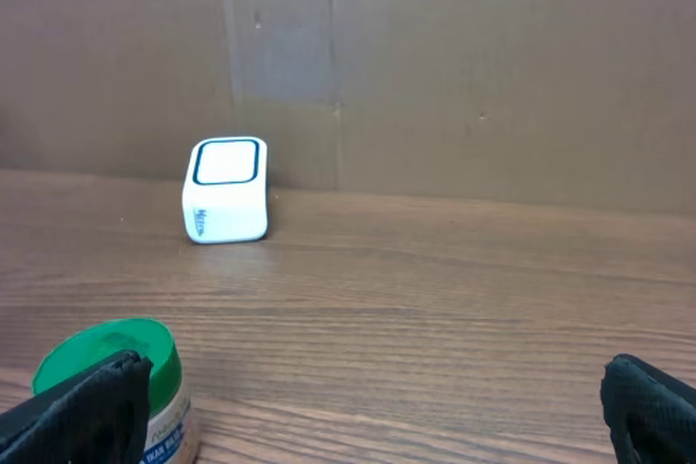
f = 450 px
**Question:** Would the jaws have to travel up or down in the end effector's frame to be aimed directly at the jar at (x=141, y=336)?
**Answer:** down

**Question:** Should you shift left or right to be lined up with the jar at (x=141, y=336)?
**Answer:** left

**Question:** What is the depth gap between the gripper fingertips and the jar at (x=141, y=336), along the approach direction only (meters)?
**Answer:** 0.130

